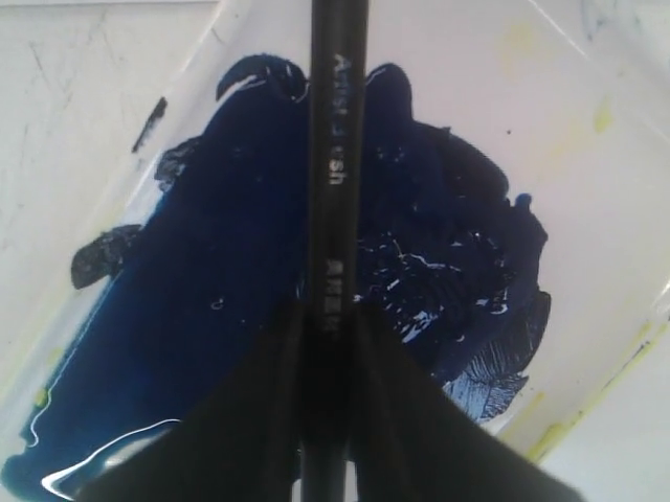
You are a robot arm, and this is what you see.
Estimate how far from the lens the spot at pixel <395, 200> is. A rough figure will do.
About 7 inches from the camera.

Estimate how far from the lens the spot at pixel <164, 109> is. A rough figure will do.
The depth is 6 inches.

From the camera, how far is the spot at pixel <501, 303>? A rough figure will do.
The depth is 7 inches.

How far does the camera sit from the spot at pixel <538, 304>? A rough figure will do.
8 inches.

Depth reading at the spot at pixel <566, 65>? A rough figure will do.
That's 6 inches.

